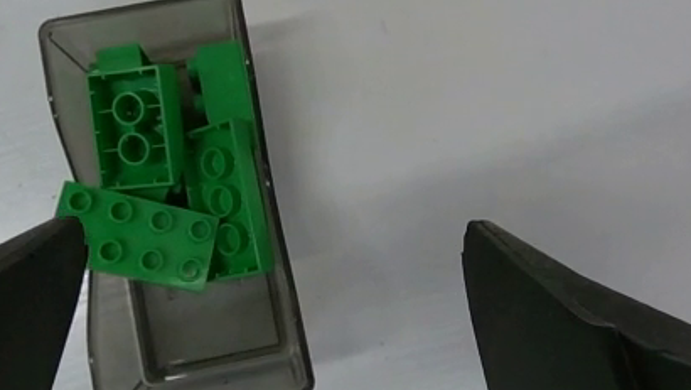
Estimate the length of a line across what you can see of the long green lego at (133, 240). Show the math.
Real span: about 3.1 cm
Opposite edges: (125, 275), (143, 198)
Span in the image = sqrt((143 - 125)^2 + (275 - 198)^2) = 79 px
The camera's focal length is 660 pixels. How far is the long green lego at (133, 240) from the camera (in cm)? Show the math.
Distance from the camera = focal length * real span / span in the image = 660 * 3.1 / 79 = 25.9 cm
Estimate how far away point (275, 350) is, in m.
0.304
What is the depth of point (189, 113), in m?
0.291
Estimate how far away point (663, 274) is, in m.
0.318
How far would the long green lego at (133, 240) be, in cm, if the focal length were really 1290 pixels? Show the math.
Distance from the camera = focal length * real span / span in the image = 1290 * 3.1 / 79 = 50.6 cm
